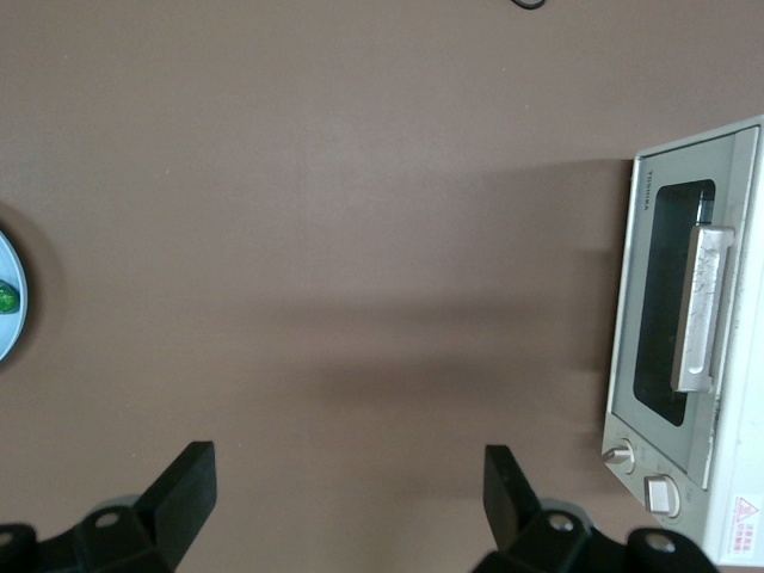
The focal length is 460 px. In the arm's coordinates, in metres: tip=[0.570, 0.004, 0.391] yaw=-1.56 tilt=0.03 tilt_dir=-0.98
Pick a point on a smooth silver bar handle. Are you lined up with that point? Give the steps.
Smooth silver bar handle: at (706, 307)
Going straight down, the gripper lands at: (373, 294)
Gap right in the picture ≈ 0.266 m
Gap up in the picture ≈ 0.008 m, after correcting for the viewing angle (in raw pixels, the point is below the landing spot)
Picture right, in the arm's axes = (cos(yaw), sin(yaw)) = (cos(-1.56), sin(-1.56)) = (0.011, -1.000)
Picture up, in the arm's axes = (-sin(yaw), cos(yaw)) = (1.000, 0.011)
Move = gap right × picture right + gap up × picture up = 0.266 × (0.011, -1.000) + 0.008 × (1.000, 0.011) = (0.011, -0.266) m
Target = tip + move = (0.570, 0.004) + (0.011, -0.266) = (0.581, -0.262) m
Distance to move = √(0.011² + (-0.266)²) = 0.266 m
Lined up (within 0.02 m)? 0.266 ≥ 0.02, so no
